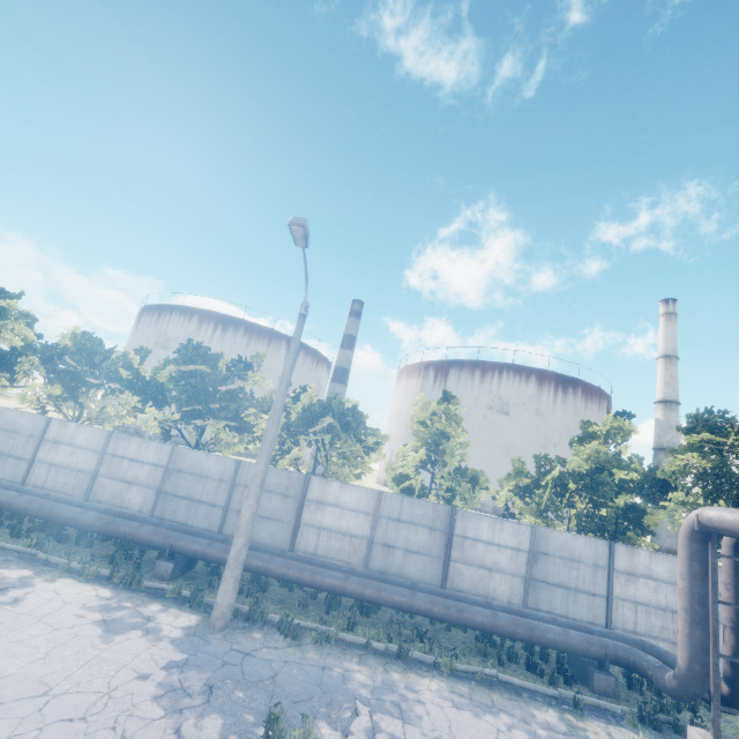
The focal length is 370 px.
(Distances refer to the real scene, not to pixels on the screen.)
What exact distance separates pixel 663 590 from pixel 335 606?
11.7m

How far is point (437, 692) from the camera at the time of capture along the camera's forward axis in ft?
27.9

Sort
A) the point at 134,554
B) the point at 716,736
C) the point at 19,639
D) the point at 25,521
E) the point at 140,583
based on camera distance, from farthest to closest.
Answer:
the point at 25,521 → the point at 134,554 → the point at 140,583 → the point at 716,736 → the point at 19,639

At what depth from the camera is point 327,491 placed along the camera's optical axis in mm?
14586

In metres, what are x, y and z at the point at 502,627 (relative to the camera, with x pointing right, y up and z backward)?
(3.79, -7.33, -10.50)

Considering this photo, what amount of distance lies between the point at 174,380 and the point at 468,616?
49.6 ft

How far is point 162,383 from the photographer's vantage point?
18.3 m

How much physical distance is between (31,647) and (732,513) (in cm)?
1475

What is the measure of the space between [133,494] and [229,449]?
428cm

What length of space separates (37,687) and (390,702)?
6425 mm

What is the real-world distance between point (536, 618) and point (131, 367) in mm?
22775

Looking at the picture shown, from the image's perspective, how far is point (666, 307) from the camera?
78.2 meters

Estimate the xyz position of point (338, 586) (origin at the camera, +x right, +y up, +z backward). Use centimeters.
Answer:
(-91, -643, -1098)

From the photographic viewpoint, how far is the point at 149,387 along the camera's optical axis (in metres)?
17.8

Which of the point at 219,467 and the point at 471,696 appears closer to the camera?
the point at 471,696

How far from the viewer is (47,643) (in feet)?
24.0

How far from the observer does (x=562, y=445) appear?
74.6 meters

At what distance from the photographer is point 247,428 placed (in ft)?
55.6

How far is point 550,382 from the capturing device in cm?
7681

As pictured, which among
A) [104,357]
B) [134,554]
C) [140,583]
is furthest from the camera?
[104,357]

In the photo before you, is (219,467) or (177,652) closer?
(177,652)

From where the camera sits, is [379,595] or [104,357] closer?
[379,595]

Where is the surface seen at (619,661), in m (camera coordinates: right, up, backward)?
(6.88, -8.02, -10.16)
